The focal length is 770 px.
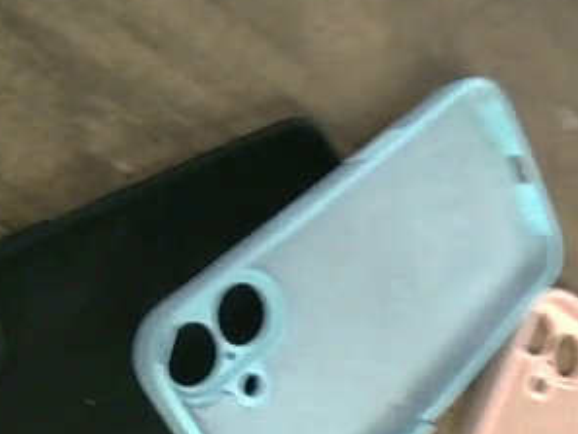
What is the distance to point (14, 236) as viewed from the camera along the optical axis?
0.18 m

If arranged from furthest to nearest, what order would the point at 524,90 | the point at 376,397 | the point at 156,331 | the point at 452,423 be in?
the point at 524,90 > the point at 452,423 > the point at 376,397 > the point at 156,331

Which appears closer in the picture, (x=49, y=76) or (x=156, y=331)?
(x=156, y=331)

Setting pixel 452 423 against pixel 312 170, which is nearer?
pixel 312 170

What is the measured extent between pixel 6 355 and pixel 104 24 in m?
0.09

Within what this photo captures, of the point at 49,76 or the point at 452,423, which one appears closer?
the point at 49,76

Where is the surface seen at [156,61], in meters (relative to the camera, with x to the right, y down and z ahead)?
(-0.036, -0.042, 0.216)

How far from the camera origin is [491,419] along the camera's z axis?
250mm

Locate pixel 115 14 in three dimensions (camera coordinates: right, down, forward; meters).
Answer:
(-0.046, -0.053, 0.211)

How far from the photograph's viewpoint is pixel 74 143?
0.20 m

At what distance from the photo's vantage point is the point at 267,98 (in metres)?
0.23

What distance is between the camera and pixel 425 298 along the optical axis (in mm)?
234

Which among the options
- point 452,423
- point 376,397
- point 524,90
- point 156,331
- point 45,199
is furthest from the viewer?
point 524,90

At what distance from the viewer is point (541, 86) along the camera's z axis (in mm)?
289

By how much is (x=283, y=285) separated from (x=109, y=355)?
0.162ft

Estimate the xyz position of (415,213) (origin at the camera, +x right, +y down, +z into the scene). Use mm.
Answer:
(39, -1, 236)

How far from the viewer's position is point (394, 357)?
223mm

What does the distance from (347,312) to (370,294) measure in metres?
0.01

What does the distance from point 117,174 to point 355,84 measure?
0.08 m

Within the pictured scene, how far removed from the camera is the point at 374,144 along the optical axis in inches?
9.00

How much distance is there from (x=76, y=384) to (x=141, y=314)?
25mm

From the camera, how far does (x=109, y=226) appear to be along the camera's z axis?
0.20 meters

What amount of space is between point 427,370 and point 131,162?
0.11m
